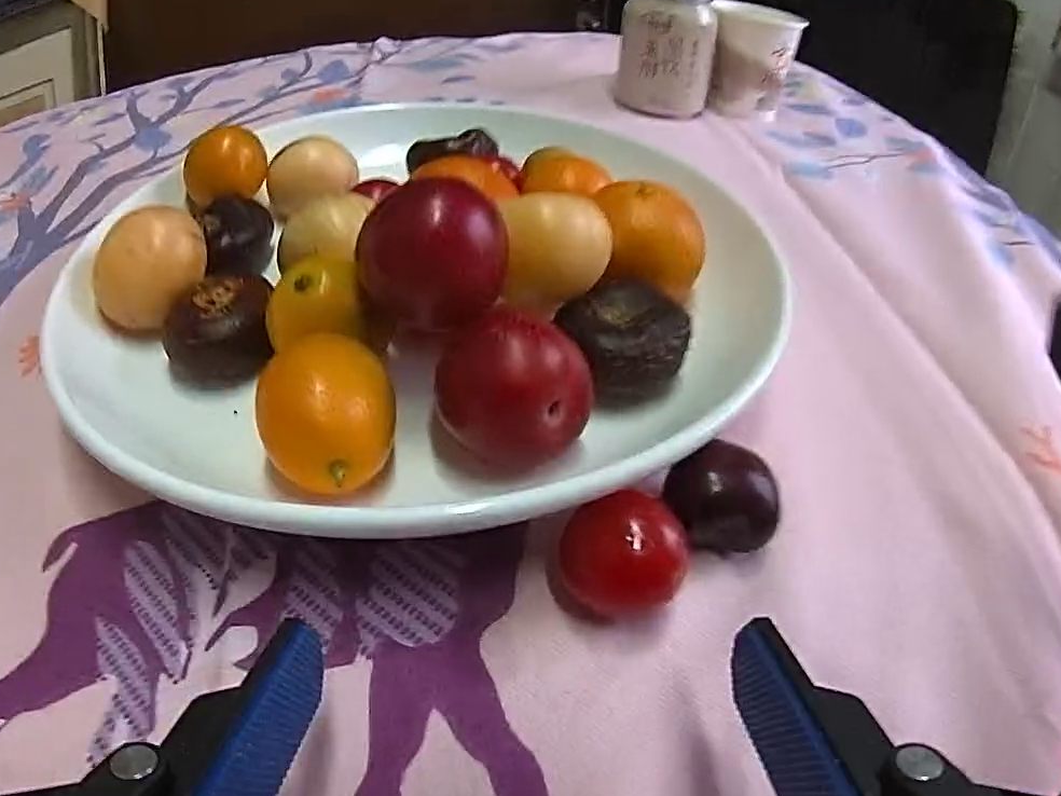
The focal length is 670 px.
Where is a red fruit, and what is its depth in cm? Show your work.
Position in the image: (513, 389)
Opposite edges: (457, 333), (568, 444)
Apparent span = sqrt((568 - 457)^2 + (444 - 333)^2) = 157 px
True span ≈ 3.8 cm
Distance from the camera = focal length * true span / apparent span = 670 * 3.8 / 157 = 16.2 cm
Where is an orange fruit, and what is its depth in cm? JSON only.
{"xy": [321, 405], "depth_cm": 14.6}
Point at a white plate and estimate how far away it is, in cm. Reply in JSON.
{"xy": [190, 448], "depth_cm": 17.2}
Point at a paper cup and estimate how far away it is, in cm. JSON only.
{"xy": [759, 39], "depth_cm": 37.1}
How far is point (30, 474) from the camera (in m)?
0.174
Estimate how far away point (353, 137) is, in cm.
28.7
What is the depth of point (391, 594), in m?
0.158
